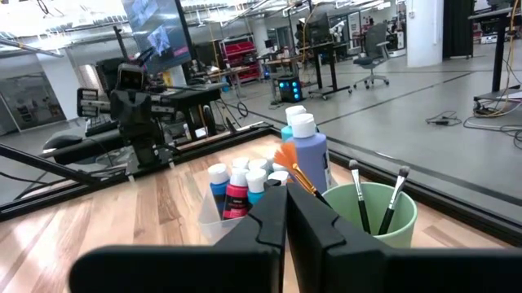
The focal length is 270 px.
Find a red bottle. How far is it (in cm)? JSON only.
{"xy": [236, 198], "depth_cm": 36.0}
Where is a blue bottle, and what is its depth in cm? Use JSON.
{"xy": [308, 141], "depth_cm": 30.5}
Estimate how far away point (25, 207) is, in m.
0.631
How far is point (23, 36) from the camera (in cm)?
424.5
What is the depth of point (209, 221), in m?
0.396
